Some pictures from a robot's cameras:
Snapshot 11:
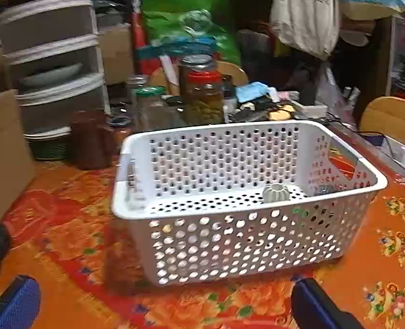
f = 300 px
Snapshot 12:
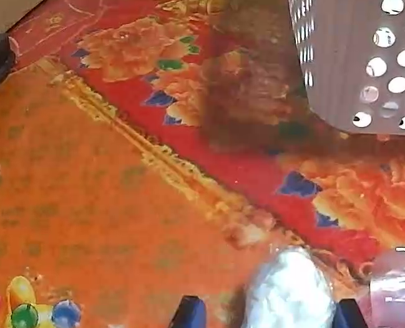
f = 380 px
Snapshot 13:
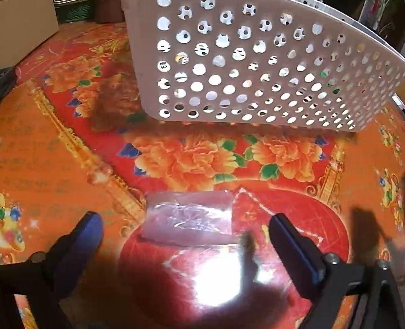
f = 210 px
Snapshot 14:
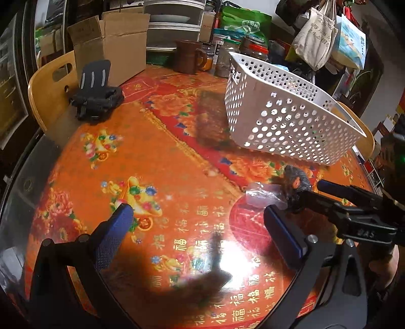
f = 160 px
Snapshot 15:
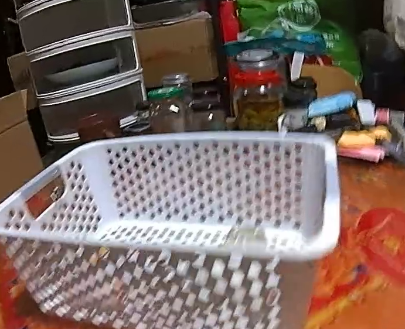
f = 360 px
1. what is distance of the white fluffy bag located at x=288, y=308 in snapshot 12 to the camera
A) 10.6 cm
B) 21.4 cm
A)
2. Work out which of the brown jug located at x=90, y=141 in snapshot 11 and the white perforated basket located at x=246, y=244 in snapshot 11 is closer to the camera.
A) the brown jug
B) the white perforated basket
B)
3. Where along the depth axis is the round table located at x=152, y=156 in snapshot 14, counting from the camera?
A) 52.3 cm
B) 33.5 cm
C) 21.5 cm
C)
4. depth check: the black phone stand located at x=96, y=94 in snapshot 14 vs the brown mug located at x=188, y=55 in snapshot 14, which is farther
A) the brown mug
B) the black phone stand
A)
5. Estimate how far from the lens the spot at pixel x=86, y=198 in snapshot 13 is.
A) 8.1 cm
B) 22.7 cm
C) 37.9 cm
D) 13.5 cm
D)
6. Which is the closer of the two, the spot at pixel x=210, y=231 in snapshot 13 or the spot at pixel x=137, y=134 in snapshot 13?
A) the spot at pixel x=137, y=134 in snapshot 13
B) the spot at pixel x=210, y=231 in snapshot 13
B)
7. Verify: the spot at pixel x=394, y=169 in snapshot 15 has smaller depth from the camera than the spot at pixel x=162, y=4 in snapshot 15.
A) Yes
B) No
A)
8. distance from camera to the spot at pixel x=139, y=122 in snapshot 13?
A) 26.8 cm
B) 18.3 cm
B)
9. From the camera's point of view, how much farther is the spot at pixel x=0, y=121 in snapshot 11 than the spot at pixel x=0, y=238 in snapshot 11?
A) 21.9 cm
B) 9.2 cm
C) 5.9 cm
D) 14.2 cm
B)
